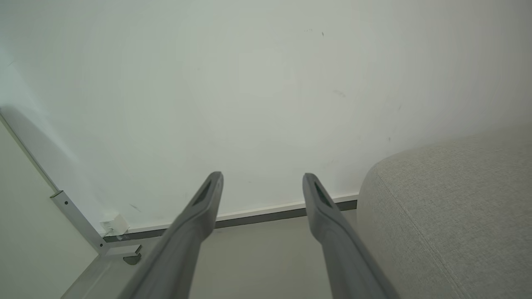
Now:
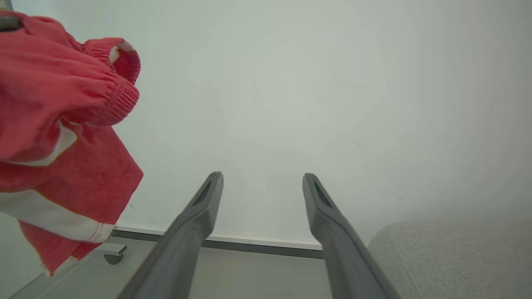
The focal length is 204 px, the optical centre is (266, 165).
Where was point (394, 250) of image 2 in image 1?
[383, 183]
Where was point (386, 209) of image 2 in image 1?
[377, 152]
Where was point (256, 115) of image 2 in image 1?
[228, 87]
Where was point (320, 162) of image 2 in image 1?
[303, 121]
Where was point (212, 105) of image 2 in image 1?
[182, 88]
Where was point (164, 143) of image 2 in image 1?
[147, 139]
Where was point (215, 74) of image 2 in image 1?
[176, 54]
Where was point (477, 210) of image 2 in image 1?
[466, 132]
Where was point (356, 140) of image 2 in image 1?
[333, 89]
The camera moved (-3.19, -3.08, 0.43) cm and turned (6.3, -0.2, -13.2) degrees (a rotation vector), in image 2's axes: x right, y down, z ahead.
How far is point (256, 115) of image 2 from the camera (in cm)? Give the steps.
Same point in image 1: (228, 87)
Lens distortion: small
With the camera's turn undone = (228, 87) rotated by (-6.3, 0.2, 13.2) degrees = (246, 105)
Disparity in x = 246 − 256 = -10 px
Pixels from centre = 246 − 266 = -20 px
Depth = (focal length × move right − pixels from centre × move ahead) / disparity = (204 × (-3.19) − (-20) × 0.43) / (-10) = (-650.76 − (-8.6)) / (-10) = -642.16 / (-10) = 64.2 cm
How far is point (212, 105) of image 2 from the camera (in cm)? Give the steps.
Same point in image 1: (182, 88)
Lens distortion: small
With the camera's turn undone = (182, 88) rotated by (-6.3, 0.2, 13.2) degrees = (203, 96)
Disparity in x = 203 − 212 = -9 px, too small to triangulate
Depth ≈ 64.9 cm
